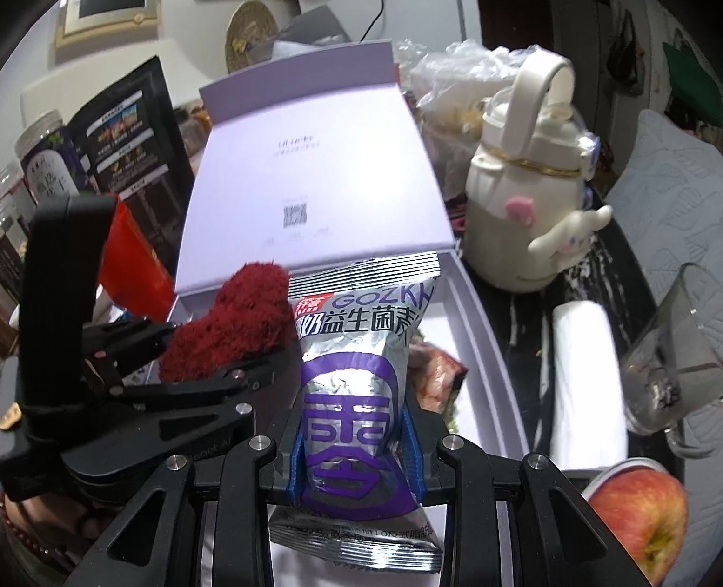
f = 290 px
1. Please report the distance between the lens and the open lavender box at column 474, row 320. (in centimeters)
16.2
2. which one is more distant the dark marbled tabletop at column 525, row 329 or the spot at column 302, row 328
dark marbled tabletop at column 525, row 329
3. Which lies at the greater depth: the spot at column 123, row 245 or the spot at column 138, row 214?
spot at column 138, row 214
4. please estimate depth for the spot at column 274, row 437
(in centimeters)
8.0
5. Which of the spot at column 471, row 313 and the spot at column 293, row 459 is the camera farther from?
spot at column 471, row 313
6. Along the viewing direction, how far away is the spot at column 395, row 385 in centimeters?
8.6
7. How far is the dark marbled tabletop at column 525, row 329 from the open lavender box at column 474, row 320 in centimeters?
7.9
